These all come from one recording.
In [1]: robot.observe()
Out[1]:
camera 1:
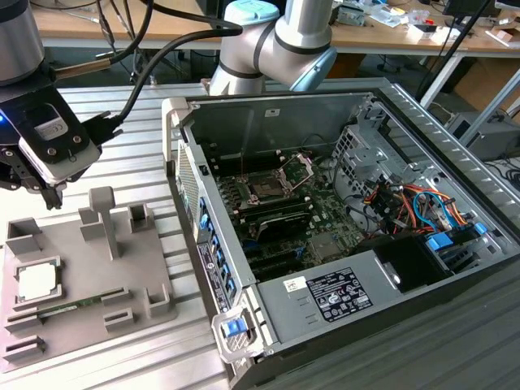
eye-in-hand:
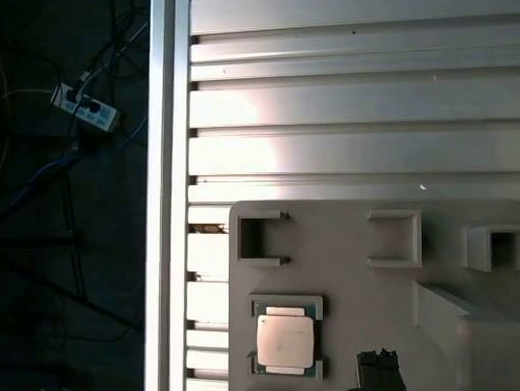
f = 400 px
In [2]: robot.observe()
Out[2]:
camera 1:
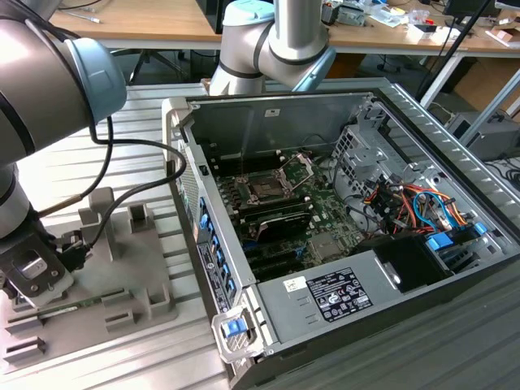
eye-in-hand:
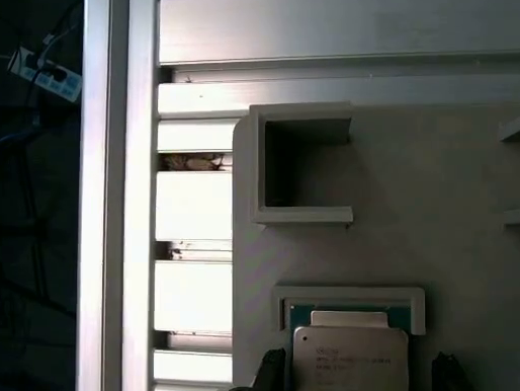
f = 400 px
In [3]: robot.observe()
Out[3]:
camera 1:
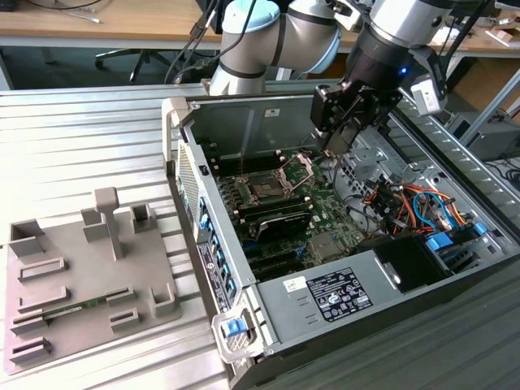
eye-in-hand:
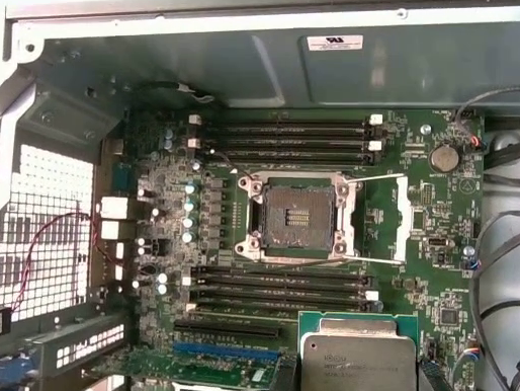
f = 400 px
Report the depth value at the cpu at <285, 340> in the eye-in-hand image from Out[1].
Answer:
29cm
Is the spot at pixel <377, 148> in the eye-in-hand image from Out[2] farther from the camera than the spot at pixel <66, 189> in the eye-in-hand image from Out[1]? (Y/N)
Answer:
N
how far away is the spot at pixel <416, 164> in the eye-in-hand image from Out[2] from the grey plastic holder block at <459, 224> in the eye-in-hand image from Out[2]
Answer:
3cm
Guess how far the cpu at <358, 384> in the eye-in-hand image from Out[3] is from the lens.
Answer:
14cm
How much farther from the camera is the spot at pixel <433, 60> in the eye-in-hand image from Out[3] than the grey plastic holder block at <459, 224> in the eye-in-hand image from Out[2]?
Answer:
9cm
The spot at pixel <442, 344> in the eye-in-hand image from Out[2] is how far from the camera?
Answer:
14cm
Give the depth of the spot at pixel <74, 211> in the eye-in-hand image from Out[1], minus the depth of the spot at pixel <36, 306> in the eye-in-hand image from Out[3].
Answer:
103cm
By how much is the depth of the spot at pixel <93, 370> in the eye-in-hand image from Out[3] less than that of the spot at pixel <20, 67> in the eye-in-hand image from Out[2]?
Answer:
80cm
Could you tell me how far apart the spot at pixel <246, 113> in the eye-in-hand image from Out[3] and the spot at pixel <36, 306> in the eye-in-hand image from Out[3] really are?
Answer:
21cm
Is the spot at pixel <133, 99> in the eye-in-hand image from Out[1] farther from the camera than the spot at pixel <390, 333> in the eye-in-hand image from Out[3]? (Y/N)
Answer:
Y
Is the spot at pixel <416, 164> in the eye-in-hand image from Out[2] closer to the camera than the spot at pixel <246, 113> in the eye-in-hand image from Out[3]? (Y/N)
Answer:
Y
